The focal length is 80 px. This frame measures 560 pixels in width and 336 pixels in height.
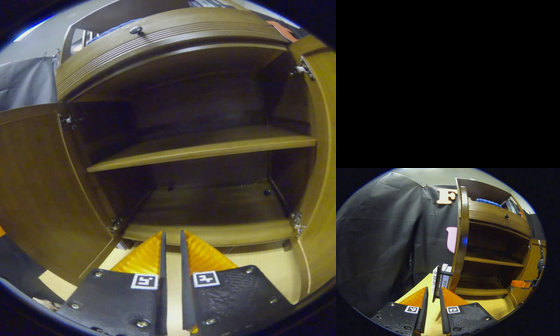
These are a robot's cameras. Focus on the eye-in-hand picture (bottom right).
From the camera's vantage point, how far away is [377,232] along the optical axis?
0.934 ft

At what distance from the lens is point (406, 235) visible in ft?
1.619

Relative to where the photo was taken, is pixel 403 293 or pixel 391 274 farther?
pixel 403 293

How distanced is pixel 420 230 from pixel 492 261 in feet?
2.159

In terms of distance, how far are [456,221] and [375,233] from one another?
29.19 inches

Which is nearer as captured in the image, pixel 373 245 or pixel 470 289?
pixel 373 245

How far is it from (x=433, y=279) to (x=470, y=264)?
428mm

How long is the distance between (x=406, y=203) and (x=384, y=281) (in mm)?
743

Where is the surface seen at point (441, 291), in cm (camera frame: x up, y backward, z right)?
(-8.2, -12.0, -0.9)

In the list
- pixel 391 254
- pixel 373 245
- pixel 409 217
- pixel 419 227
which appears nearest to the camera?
pixel 373 245

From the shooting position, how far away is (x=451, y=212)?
0.705m

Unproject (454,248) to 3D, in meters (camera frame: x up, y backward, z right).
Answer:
(0.037, -0.772, 0.067)

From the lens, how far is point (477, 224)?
14.86 inches

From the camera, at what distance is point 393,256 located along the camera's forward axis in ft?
1.412

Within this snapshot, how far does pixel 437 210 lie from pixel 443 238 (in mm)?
360

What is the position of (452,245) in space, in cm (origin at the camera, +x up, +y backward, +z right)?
(7.2, -76.8, 5.0)

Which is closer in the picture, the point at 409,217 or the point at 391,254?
the point at 391,254

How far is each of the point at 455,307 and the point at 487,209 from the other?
0.478 meters

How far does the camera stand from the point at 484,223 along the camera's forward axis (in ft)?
1.103

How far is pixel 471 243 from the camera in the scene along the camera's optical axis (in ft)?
2.225

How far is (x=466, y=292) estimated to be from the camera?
0.442 meters

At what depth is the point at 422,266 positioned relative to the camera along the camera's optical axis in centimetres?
73.5

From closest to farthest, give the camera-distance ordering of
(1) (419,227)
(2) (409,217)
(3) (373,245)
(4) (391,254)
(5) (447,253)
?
(3) (373,245) < (4) (391,254) < (2) (409,217) < (1) (419,227) < (5) (447,253)
